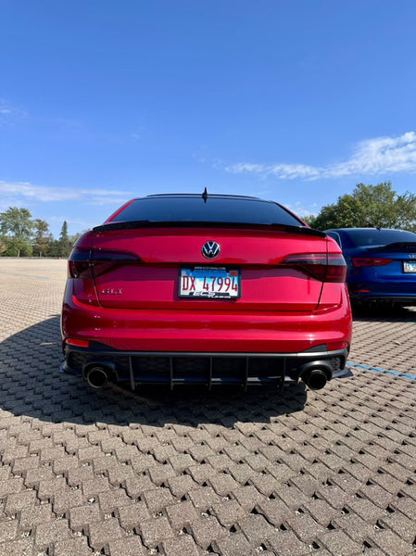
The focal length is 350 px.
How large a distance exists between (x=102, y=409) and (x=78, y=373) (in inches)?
19.4

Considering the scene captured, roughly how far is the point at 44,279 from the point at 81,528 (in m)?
16.2

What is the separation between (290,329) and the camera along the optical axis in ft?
6.85

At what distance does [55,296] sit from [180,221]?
28.0 ft

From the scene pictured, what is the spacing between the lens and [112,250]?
6.82 ft

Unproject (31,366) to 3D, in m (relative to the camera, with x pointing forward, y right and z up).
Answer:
(3.53, -1.79, -0.90)

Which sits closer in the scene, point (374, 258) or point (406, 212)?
point (374, 258)

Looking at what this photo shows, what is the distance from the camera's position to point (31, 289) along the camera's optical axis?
37.2 ft

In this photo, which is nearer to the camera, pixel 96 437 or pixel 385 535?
pixel 385 535

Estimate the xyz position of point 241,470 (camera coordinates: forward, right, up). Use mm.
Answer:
(1870, 180, -1036)

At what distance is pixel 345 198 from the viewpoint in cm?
4991

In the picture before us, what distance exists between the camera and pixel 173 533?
144 centimetres

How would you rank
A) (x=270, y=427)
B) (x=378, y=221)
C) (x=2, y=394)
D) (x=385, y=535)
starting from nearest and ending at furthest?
1. (x=385, y=535)
2. (x=270, y=427)
3. (x=2, y=394)
4. (x=378, y=221)

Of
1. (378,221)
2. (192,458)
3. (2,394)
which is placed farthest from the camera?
(378,221)

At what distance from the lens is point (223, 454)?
201 centimetres

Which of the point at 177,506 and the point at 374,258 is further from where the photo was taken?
the point at 374,258

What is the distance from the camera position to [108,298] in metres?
2.09

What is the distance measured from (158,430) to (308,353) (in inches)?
42.5

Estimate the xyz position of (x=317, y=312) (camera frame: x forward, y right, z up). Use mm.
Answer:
(2152, 678, -215)

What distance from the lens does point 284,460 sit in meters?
1.97

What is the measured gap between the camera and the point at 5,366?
3.55 metres

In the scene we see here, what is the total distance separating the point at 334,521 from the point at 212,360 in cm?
95

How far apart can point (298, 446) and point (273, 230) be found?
4.36 ft
